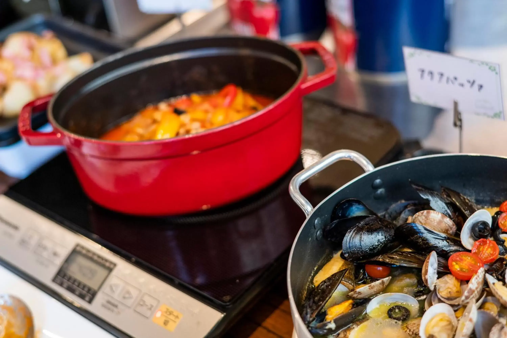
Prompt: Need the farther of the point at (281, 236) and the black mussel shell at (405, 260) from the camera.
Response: point at (281, 236)

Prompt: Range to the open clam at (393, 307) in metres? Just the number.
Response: 0.579

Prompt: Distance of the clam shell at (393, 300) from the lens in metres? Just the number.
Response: 0.581

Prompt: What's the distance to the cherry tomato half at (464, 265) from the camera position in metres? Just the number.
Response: 0.579

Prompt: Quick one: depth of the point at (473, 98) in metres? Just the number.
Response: 0.689

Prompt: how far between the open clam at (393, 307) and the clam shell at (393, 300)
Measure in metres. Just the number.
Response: 0.005

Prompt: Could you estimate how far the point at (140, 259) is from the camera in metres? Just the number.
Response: 0.721

